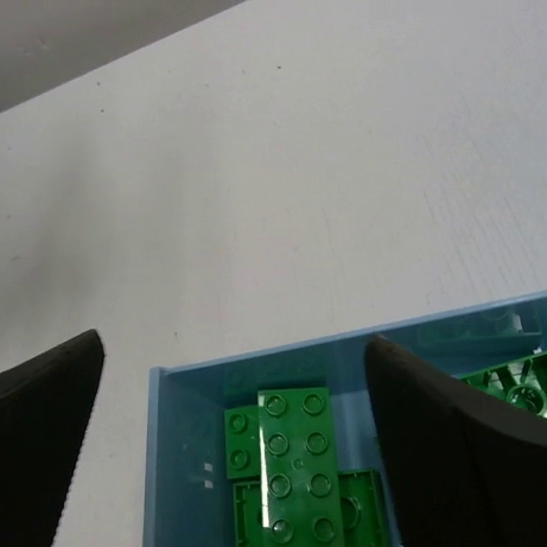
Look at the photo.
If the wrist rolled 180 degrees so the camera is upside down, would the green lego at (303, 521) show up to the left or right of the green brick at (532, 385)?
right
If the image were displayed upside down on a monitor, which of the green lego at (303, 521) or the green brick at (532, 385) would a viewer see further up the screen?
the green lego
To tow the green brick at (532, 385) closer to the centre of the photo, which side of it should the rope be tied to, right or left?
left
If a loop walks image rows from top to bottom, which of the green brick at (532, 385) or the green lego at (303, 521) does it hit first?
the green brick
